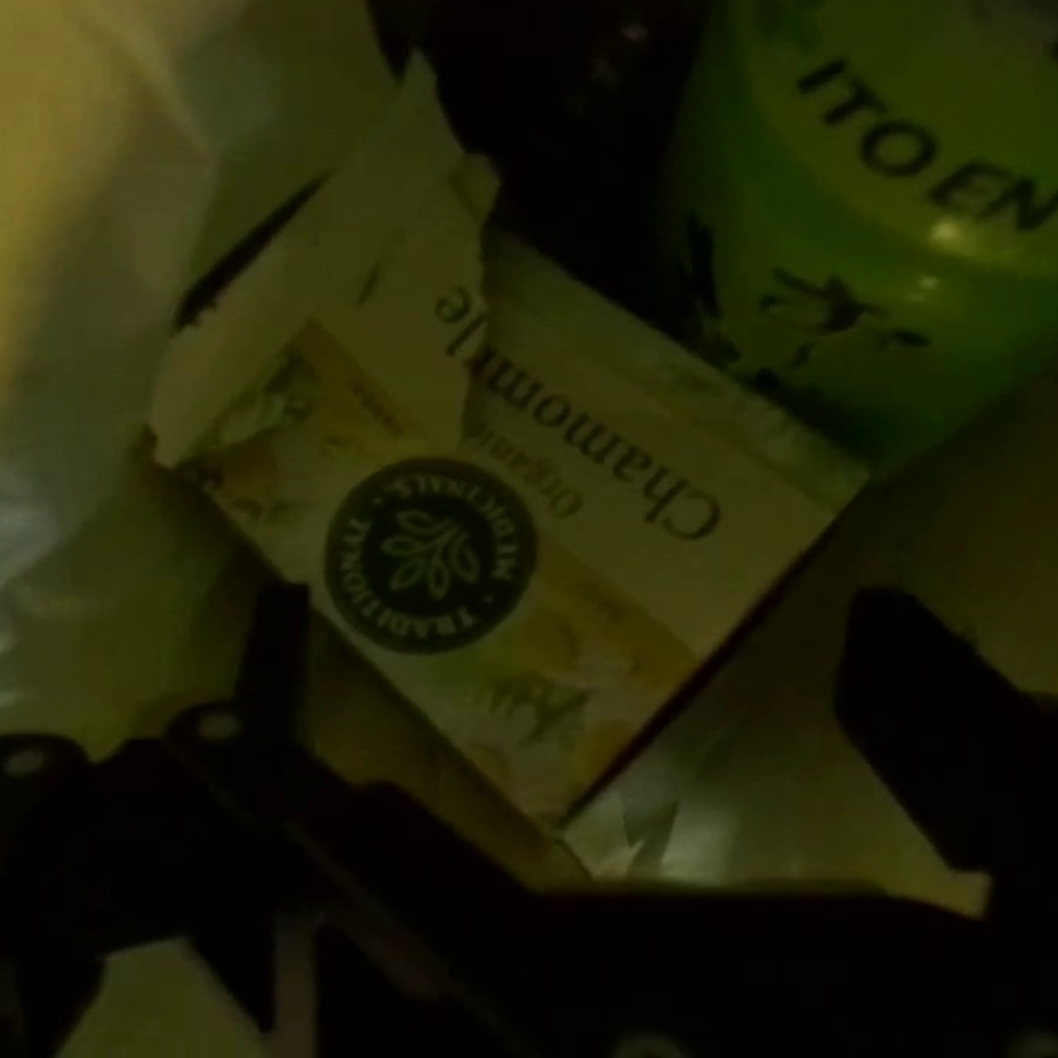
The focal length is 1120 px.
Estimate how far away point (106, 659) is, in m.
0.165
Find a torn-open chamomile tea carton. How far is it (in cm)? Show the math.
Position in the image: (535, 502)
Opposite edges: (267, 247), (710, 657)
Span in pixels = √((710 − 267)² + (657 − 247)²) = 604 px
Real span ≈ 8.2 cm
Depth = focal length × real span ÷ span in pixels = 1120 × 8.2 ÷ 604 = 15.2 cm
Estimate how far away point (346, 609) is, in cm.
16.9
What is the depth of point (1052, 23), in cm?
9.8
